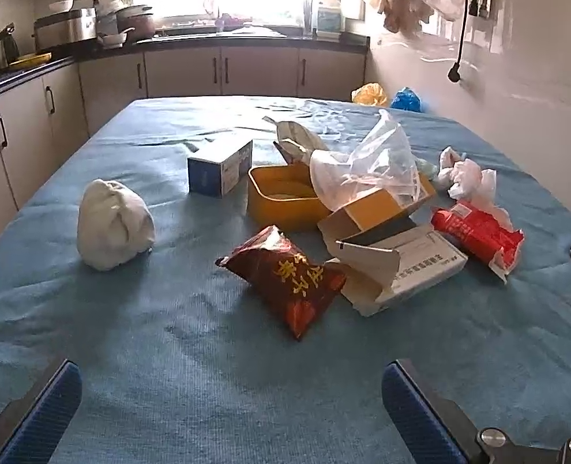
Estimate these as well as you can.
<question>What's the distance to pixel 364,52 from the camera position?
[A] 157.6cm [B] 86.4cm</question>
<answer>[A] 157.6cm</answer>
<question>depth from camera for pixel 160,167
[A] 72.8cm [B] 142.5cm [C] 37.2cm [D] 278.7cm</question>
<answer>[C] 37.2cm</answer>
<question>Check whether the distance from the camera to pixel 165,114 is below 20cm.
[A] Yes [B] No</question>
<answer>[B] No</answer>
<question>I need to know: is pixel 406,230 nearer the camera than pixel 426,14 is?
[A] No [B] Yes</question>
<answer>[B] Yes</answer>
